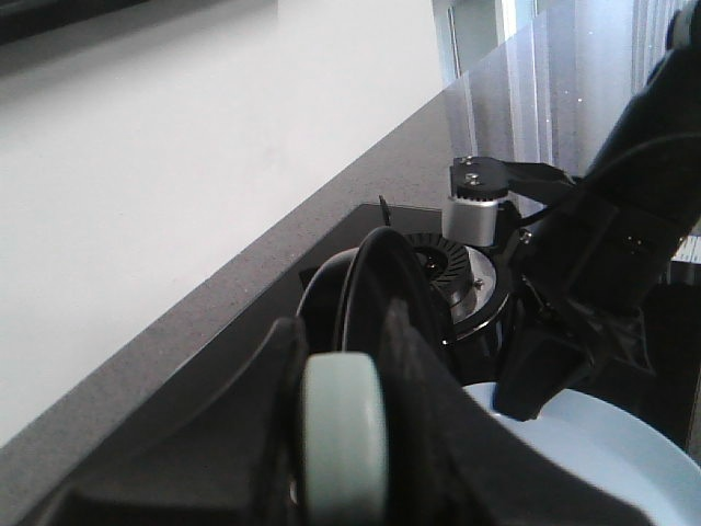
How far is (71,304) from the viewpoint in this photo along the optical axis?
53.1 cm

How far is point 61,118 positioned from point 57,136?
17mm

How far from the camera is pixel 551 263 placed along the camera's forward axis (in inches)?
10.89

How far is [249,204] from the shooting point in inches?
27.79

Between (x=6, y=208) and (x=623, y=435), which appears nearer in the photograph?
(x=623, y=435)

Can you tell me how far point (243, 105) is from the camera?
674 mm

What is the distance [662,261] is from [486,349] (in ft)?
0.687

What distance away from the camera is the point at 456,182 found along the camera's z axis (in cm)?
26.2

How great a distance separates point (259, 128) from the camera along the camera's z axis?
70.0cm

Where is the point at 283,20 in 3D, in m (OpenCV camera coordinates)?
(-0.090, -0.287, 0.711)

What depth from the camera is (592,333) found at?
0.806ft

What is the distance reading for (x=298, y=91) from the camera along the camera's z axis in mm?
752

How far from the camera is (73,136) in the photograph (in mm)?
509

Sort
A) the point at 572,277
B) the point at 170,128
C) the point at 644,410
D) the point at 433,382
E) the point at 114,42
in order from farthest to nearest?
the point at 170,128, the point at 114,42, the point at 644,410, the point at 572,277, the point at 433,382

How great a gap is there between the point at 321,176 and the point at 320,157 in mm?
30

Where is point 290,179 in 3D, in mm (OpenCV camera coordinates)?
(-86, -85, 766)

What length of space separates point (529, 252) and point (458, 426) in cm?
22.2

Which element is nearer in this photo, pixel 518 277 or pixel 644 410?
pixel 518 277

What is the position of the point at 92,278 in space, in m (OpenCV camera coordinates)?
(-0.261, 0.040, 0.545)

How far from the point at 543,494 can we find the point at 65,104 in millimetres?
544

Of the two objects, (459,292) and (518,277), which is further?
(459,292)

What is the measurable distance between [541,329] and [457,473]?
0.241 meters

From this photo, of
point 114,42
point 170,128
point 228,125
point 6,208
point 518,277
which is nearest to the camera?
point 518,277
